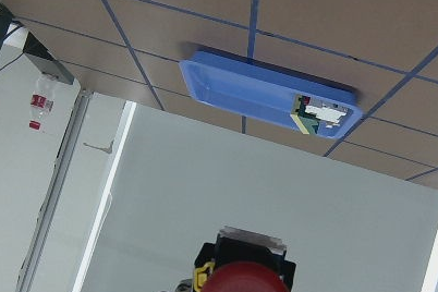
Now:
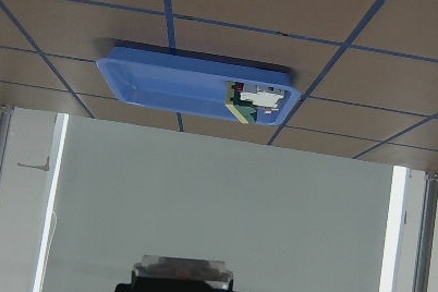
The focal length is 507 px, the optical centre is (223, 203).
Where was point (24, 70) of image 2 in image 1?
[111, 61]
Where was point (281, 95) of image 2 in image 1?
[344, 112]
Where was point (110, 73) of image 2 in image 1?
[189, 73]
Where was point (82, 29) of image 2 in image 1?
[171, 33]
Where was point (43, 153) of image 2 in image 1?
[108, 136]
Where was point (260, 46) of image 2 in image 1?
[331, 66]
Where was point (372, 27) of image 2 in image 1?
[437, 62]
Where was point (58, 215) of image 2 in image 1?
[114, 196]
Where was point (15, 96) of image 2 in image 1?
[97, 82]
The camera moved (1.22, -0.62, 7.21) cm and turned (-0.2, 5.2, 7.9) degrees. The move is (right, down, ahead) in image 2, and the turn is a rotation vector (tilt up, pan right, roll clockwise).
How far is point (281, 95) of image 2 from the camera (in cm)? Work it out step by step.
In image 1: (344, 112)
Lens distortion: small
With the camera's turn undone = (344, 112) rotated by (0.2, -5.2, -7.9) degrees = (283, 99)
Parallax in y = 99 − 95 = 4 px, too small to triangulate
Depth by eye ≈ 84.5 cm
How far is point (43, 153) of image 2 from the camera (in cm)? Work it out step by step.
In image 1: (108, 136)
Lens distortion: small
With the camera's turn undone = (108, 136) rotated by (0.2, -5.2, -7.9) degrees = (50, 153)
Parallax in x = 50 − 43 = 7 px, too small to triangulate
Depth by eye ≈ 249.2 cm
